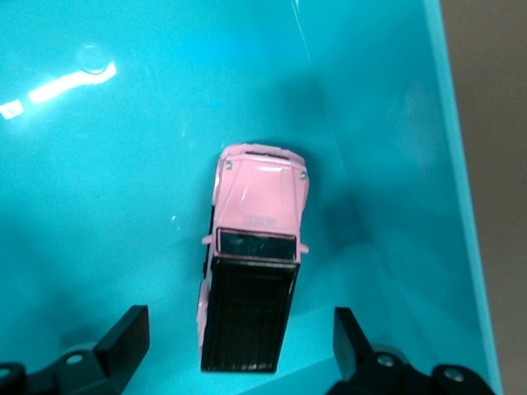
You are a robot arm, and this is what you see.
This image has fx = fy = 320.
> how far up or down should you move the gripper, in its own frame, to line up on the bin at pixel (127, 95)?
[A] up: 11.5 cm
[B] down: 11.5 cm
A
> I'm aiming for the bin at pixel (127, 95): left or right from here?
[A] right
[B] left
B
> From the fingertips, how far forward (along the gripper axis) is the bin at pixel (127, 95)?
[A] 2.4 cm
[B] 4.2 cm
A
